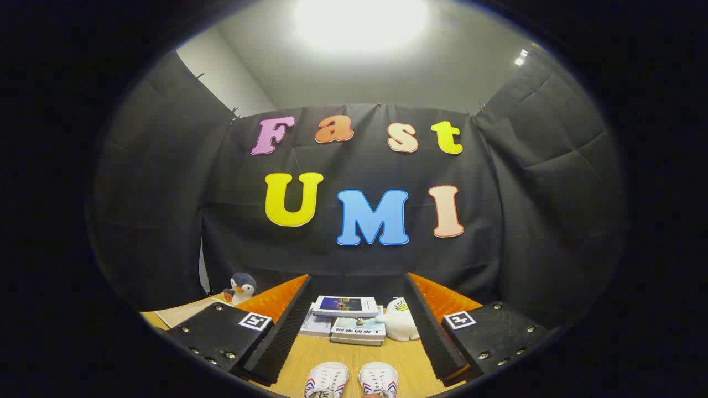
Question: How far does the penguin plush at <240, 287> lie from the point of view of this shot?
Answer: 48.6 centimetres.

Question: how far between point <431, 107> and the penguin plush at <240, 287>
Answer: 166.0 centimetres.

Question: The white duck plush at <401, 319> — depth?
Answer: 44.6 centimetres.

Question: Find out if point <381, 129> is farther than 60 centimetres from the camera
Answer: Yes.

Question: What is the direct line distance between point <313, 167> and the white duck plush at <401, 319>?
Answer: 92.1 centimetres.

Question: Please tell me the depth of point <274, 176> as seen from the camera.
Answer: 94.4 centimetres.

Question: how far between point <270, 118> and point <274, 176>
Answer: 56.7 centimetres.

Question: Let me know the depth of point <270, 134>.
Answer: 100.9 centimetres.

